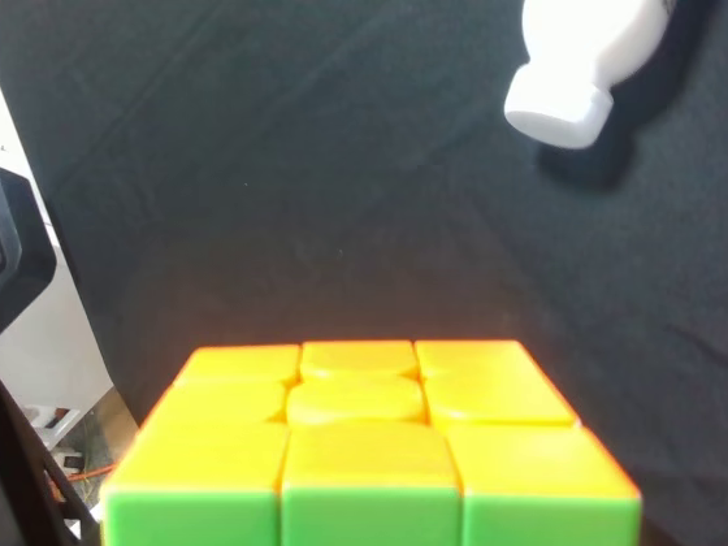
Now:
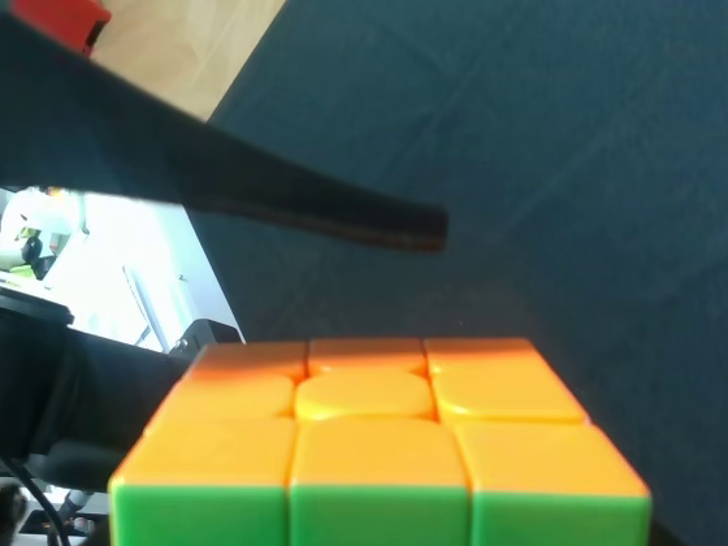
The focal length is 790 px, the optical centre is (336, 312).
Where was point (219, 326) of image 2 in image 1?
[8, 175]
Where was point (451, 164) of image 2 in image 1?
[253, 32]
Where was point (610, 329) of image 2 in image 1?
[367, 199]
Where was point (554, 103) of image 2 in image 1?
out of view
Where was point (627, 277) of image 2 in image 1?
[387, 153]
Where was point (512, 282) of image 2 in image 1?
[293, 151]
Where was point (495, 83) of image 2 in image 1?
out of view
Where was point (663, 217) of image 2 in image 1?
[424, 100]
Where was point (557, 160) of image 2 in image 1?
[344, 37]
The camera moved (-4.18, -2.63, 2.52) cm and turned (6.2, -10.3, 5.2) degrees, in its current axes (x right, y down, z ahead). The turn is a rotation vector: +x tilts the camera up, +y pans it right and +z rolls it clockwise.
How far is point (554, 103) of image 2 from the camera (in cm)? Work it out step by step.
Match in image 1: out of view, so can't triangulate
Estimated depth: about 41.7 cm
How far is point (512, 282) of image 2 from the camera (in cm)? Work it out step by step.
Match in image 1: (293, 151)
Lens distortion: small
Without the rotation = (293, 151) rotated by (-6.2, 10.3, -5.2) degrees = (425, 236)
Parallax in x = 425 - 512 = -87 px
Pixels from centre = 425 - 336 = 89 px
Depth = (focal length * move right - pixels from centre * move ahead) / parallax = (790 * (-4.18) - 89 * 2.52) / (-87) = (-3302.2 - 224.28) / (-87) = -3526.48 / (-87) = 40.5 cm
